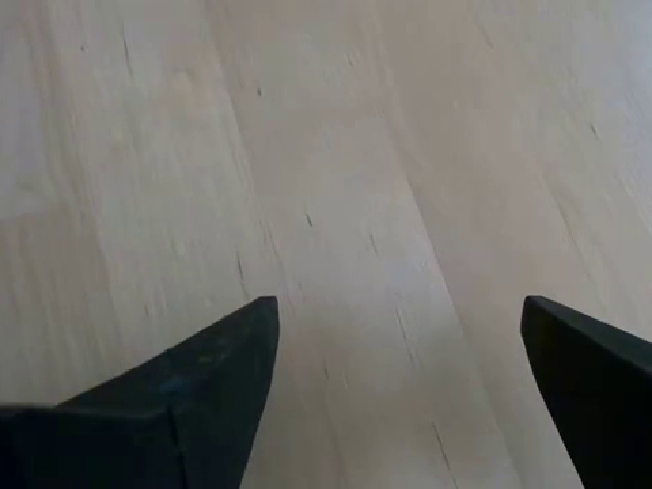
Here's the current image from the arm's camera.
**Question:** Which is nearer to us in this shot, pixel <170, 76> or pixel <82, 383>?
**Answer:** Pixel <82, 383>.

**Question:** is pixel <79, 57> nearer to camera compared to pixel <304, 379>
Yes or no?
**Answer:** No.

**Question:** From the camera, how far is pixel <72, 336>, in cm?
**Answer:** Approximately 12.9 cm.

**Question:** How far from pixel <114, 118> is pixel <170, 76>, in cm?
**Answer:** Approximately 2.2 cm.

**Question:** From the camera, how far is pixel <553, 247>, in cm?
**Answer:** Approximately 14.1 cm.

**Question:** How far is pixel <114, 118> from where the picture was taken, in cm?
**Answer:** Approximately 14.5 cm.

